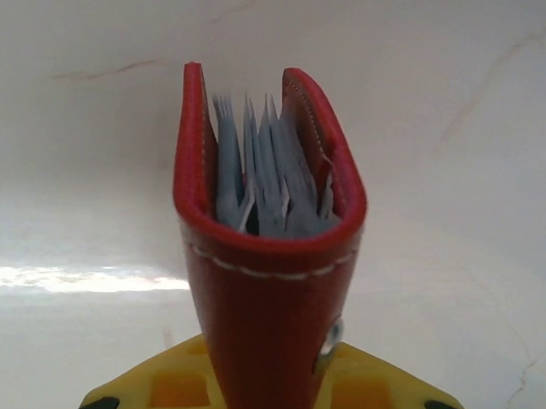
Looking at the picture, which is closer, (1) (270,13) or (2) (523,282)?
(1) (270,13)

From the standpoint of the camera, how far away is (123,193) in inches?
5.73

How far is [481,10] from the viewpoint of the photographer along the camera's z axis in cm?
17.8

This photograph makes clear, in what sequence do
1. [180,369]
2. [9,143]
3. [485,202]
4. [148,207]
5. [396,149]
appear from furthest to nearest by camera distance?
[485,202]
[396,149]
[148,207]
[9,143]
[180,369]

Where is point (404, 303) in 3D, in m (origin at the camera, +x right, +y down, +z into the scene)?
(0.068, 0.052, 0.211)

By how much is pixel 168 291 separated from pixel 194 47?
0.306ft

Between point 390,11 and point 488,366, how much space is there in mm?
217

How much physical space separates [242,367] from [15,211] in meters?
0.11

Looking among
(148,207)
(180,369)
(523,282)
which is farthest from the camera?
(523,282)

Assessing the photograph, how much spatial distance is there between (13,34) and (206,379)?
0.12m

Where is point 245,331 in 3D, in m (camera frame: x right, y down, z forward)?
(-0.004, 0.019, 0.059)

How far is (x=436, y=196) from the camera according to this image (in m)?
0.20

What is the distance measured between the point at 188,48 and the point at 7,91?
5.9 cm

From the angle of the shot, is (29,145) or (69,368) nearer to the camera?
(29,145)

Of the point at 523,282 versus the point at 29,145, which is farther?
the point at 523,282

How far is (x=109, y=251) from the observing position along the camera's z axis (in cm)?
14.9

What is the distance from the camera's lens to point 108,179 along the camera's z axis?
142 millimetres

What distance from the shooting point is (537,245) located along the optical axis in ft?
0.78

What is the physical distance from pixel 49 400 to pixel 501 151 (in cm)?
23.4

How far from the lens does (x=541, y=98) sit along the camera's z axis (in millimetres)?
206

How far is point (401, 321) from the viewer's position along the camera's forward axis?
214 millimetres

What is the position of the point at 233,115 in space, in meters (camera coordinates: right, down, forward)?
(-0.015, -0.033, 0.152)

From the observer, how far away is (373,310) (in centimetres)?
20.5
